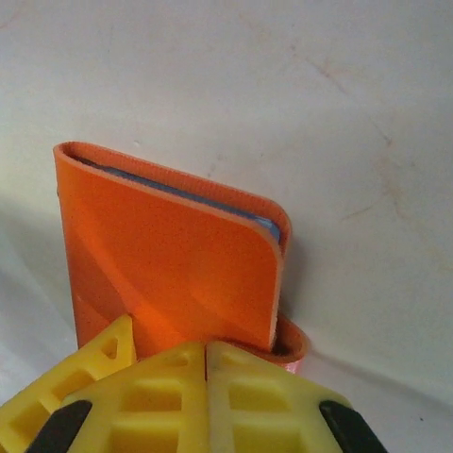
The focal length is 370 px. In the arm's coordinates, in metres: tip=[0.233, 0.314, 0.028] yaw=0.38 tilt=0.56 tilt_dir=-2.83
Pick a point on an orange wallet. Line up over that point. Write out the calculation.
Orange wallet: pixel (192, 268)
Going straight down, the gripper lands at: (236, 322)
Error right in the picture ≈ -0.008 m
Error up in the picture ≈ 0.021 m
Picture right, in the arm's axes = (cos(yaw), sin(yaw)) = (cos(0.38), sin(0.38)) = (0.929, 0.371)
Picture up, in the arm's axes = (-sin(yaw), cos(yaw)) = (-0.371, 0.929)
Move = error right × picture right + error up × picture up = -0.008 × (0.929, 0.371) + 0.021 × (-0.371, 0.929) = (-0.015, 0.017) m
New position = tip + move = (0.233, 0.314) + (-0.015, 0.017) = (0.218, 0.331) m
Length of the move = √((-0.015)² + 0.017²) = 0.023 m
Already lined up (within 0.02 m)? 0.023 ≥ 0.02, so no
